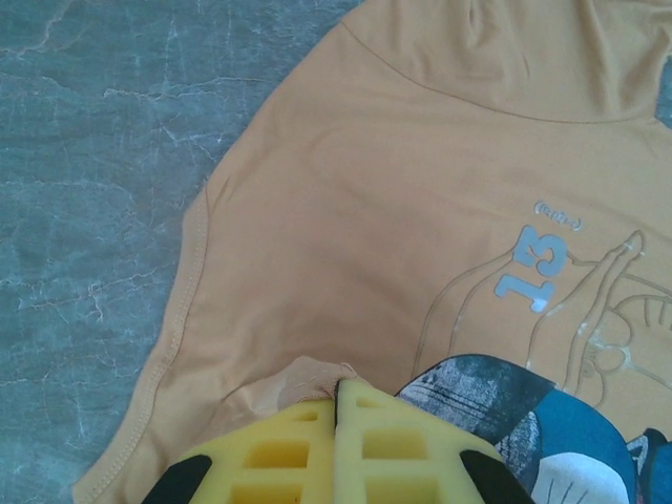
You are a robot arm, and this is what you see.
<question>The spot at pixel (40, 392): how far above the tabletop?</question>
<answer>0.0 cm</answer>
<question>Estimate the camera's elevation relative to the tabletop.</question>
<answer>23.2 cm</answer>
